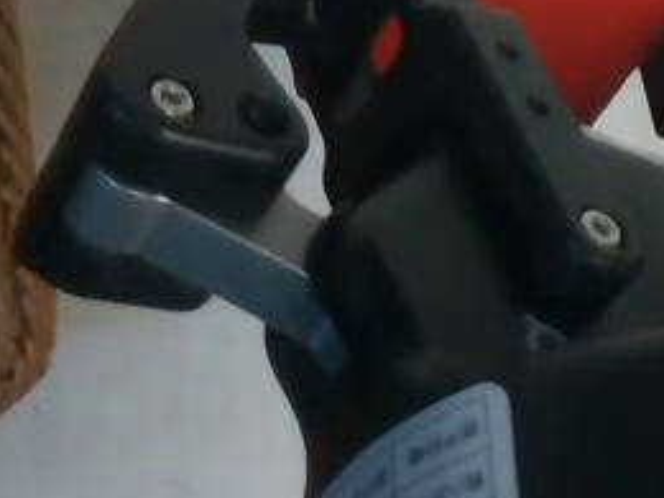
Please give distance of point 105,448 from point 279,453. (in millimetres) 56
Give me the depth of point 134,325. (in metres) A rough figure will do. 0.47
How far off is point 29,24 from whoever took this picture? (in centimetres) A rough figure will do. 40
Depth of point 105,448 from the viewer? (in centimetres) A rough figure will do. 50
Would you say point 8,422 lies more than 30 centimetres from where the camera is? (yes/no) Yes.
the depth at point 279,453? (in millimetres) 511
